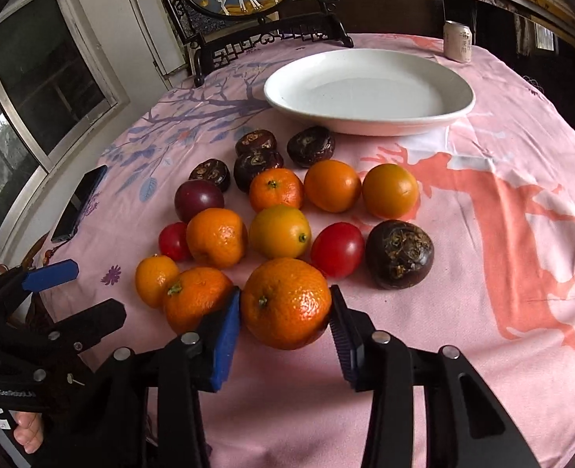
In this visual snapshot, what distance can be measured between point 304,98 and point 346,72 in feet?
0.325

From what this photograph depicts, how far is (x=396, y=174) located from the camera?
13.5 centimetres

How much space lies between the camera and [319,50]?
421 mm

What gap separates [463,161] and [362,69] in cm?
22.6

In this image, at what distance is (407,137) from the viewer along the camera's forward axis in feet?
0.635

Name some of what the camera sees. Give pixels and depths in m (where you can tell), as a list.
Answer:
- pink tablecloth [467, 328]: 0.099 m
- large dark fruit [400, 254]: 0.116 m
- white oval plate [369, 92]: 0.247 m
- pale drink can [458, 40]

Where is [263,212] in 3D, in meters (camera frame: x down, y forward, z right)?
(-0.012, 0.141, -0.014)

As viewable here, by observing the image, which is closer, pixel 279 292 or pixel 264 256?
pixel 279 292

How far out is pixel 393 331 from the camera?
0.370 ft

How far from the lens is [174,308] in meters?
0.109

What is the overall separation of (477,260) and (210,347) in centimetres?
15.5

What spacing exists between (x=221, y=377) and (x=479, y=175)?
0.729 ft

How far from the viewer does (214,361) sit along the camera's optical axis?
0.068m

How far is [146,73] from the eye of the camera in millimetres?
1029

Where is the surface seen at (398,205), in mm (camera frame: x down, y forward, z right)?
(-17, 135, 68)

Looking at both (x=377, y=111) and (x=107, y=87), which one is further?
(x=107, y=87)

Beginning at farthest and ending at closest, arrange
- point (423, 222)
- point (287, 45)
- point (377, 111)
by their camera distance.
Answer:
point (287, 45)
point (377, 111)
point (423, 222)

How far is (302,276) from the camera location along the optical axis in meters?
0.102
